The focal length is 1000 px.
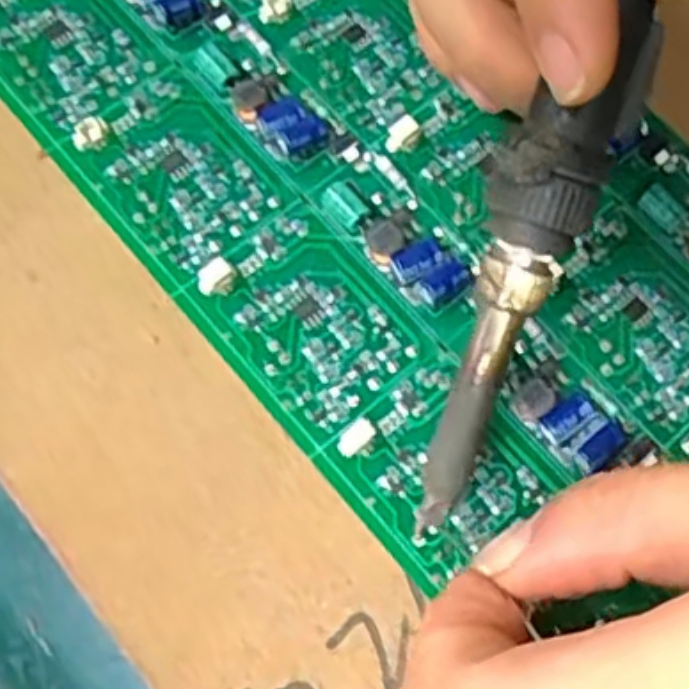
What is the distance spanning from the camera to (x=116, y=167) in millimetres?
223

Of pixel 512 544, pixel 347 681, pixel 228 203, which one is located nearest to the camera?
pixel 512 544

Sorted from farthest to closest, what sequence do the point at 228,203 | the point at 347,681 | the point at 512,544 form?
1. the point at 228,203
2. the point at 347,681
3. the point at 512,544

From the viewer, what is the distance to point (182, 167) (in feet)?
0.727

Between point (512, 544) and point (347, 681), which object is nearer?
point (512, 544)

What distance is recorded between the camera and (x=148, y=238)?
0.218 m

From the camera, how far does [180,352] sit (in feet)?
0.730

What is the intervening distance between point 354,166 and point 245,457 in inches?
2.59

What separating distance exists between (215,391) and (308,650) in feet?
0.186

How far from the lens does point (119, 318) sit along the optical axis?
227mm

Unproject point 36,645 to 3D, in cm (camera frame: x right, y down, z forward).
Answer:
(-6.3, 6.2, 22.2)

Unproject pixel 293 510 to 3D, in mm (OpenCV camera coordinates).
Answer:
(-10, 33, 209)

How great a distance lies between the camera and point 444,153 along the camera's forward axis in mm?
217

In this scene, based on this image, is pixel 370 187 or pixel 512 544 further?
pixel 370 187

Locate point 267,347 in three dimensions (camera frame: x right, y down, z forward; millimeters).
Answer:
(-15, 0, 206)

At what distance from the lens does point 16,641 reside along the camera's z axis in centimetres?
22.2

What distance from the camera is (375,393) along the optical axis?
7.94 inches

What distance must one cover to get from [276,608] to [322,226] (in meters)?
0.078

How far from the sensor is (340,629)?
0.200 meters

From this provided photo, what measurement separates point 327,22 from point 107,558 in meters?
0.126

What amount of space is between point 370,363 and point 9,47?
0.368 ft

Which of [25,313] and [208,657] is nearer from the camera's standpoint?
[208,657]
